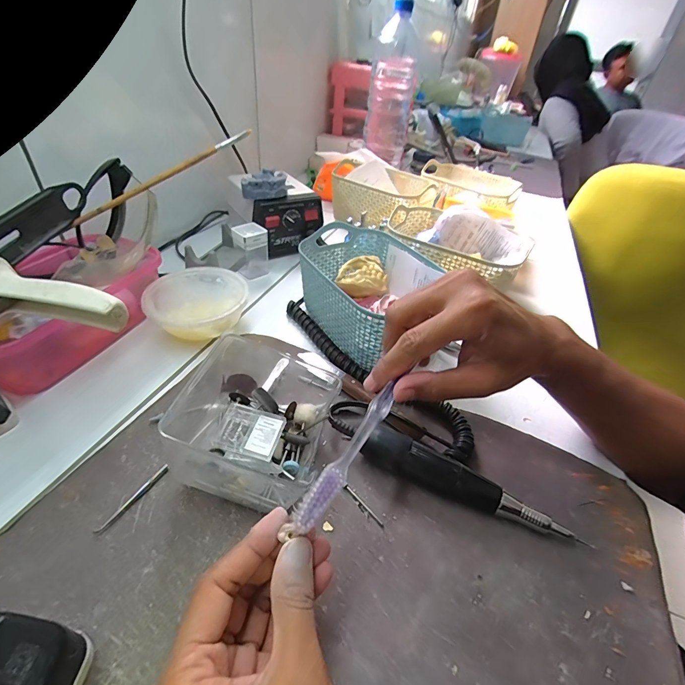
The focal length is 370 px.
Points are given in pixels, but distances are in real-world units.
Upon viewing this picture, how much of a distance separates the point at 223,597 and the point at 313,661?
4.8 centimetres

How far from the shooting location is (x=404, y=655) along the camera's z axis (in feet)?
0.66

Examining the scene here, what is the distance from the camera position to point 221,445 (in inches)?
10.32

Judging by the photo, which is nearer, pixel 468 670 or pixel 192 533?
pixel 468 670

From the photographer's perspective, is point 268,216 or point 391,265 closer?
point 391,265

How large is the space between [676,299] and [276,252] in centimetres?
93.4

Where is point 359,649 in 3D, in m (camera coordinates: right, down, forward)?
(0.009, 0.169, 0.203)

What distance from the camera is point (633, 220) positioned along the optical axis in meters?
0.76

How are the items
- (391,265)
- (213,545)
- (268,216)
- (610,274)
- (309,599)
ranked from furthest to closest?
(610,274)
(268,216)
(391,265)
(213,545)
(309,599)

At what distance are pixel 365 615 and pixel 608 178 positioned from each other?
2.780 ft

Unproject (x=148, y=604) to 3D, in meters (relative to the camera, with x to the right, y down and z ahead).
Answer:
(-0.111, 0.149, 0.210)

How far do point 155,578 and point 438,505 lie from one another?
190mm

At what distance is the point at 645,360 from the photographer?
3.191ft

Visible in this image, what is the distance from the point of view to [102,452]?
0.28 m

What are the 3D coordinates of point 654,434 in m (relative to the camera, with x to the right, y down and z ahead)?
(0.246, 0.073, 0.290)

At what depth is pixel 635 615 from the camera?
22.7cm

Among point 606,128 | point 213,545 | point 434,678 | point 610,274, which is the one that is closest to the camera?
point 434,678

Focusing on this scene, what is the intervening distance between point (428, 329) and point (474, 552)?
0.15 m

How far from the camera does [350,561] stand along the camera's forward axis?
9.27 inches

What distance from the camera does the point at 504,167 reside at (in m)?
1.07

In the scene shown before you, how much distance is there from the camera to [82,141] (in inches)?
26.13

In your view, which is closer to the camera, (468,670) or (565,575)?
(468,670)

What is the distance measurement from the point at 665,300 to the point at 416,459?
37.26 inches
